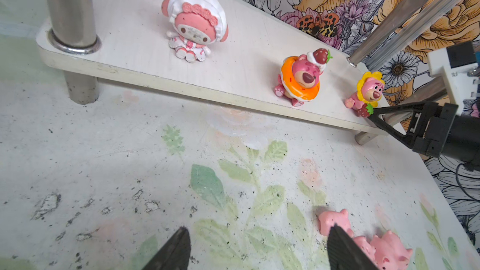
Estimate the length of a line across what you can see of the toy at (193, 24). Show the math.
Actual size ≈ 4.7 cm
Opposite edges: (173, 28), (225, 18)
Size in the image = sqrt((225 - 173)^2 + (28 - 18)^2) = 53 px
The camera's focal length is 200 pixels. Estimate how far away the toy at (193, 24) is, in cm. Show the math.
Depth = focal length * actual size / size in the image = 200 * 4.7 / 53 = 17.7 cm
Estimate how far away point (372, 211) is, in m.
0.340
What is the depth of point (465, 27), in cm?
60.1
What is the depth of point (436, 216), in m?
0.444
